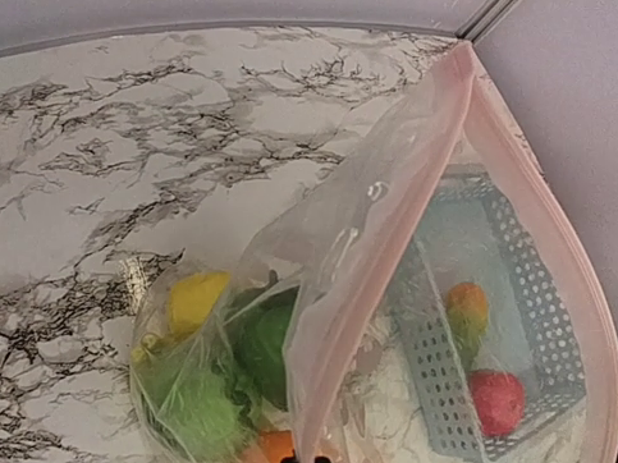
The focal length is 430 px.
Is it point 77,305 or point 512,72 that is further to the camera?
point 512,72

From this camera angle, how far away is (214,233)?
0.394 metres

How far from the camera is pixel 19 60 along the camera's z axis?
0.379 metres

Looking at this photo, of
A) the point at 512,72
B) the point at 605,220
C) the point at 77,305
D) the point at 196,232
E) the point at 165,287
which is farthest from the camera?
the point at 512,72

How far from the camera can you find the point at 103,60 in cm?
41.8

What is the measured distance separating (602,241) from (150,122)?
2.254ft

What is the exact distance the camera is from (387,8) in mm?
614

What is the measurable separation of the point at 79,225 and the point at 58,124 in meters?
0.115

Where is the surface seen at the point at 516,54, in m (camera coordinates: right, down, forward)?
(0.372, -0.321, 0.674)

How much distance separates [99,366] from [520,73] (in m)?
0.767

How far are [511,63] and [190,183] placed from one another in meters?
0.615

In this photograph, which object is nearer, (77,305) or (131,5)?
(77,305)

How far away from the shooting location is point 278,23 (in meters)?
0.539

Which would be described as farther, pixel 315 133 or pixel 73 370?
pixel 315 133

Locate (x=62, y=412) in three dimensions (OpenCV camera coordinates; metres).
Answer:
(-0.197, 0.142, 0.284)

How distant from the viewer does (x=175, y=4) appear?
1.518 feet

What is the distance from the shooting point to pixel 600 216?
602 millimetres

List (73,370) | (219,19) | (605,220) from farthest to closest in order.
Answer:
(605,220) > (219,19) > (73,370)

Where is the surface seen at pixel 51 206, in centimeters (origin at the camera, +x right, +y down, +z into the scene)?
(-23.2, -2.5, 34.2)

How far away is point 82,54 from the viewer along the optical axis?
412 mm

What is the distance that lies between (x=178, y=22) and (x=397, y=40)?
335 mm

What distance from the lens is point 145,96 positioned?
421 mm

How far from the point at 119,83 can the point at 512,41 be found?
2.132ft
